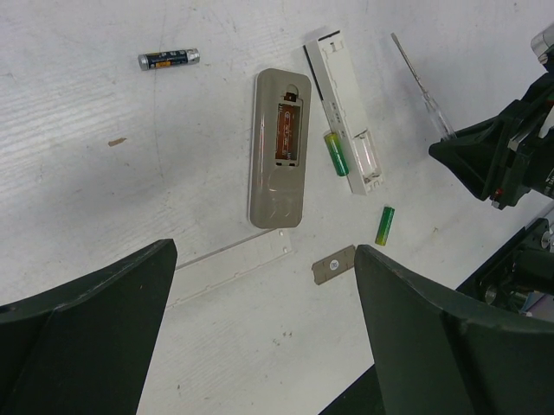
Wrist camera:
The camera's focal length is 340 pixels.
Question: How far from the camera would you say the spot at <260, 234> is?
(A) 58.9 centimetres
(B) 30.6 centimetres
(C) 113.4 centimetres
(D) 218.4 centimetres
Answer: (B) 30.6 centimetres

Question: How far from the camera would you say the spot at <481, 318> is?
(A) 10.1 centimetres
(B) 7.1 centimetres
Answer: (B) 7.1 centimetres

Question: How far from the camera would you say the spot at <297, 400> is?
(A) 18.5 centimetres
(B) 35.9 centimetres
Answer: (B) 35.9 centimetres

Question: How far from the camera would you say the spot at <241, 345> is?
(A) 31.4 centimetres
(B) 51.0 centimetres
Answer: (A) 31.4 centimetres

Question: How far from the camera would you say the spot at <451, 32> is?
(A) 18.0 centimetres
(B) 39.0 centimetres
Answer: (B) 39.0 centimetres

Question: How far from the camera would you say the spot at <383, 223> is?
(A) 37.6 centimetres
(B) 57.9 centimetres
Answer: (A) 37.6 centimetres

